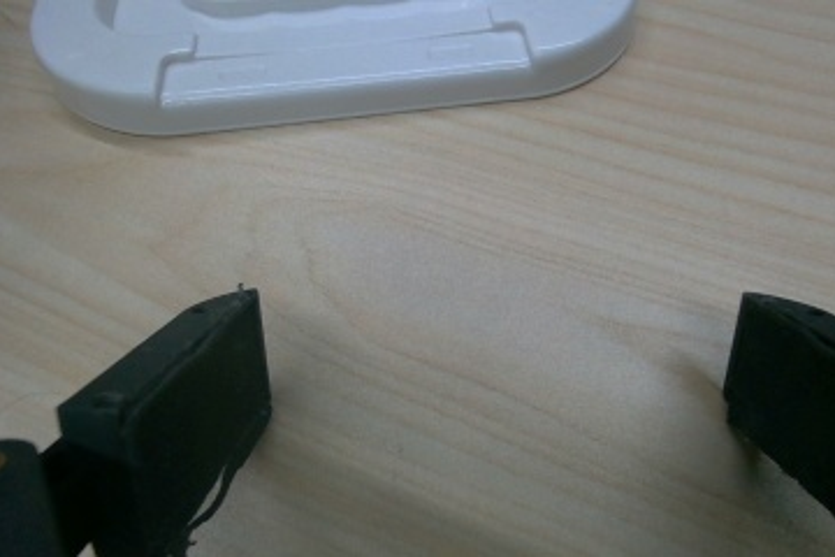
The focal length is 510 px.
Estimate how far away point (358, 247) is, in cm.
11.4
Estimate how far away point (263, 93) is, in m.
0.125
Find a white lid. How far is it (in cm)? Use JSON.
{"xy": [165, 66], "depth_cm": 12.7}
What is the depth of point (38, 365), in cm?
10.2
